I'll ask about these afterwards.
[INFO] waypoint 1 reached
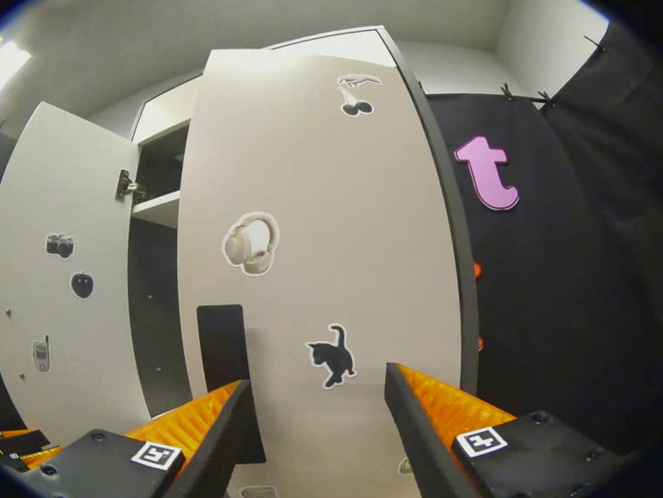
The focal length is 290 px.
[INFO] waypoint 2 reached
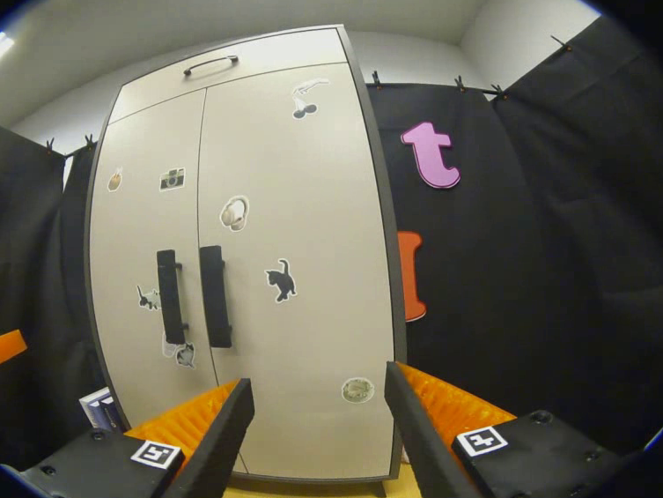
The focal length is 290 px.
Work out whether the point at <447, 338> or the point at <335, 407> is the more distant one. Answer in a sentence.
I think the point at <447, 338>.

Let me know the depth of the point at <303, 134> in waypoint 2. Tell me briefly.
Depth: 36.3 centimetres.

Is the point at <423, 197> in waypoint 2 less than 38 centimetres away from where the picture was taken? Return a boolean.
False

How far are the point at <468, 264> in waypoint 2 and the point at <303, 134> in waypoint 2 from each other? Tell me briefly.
Just about 74.3 centimetres.

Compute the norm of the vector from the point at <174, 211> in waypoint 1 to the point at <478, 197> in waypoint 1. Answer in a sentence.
It's about 80.1 centimetres.

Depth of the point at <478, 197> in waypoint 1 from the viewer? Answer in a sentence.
I'd say 76.4 centimetres.

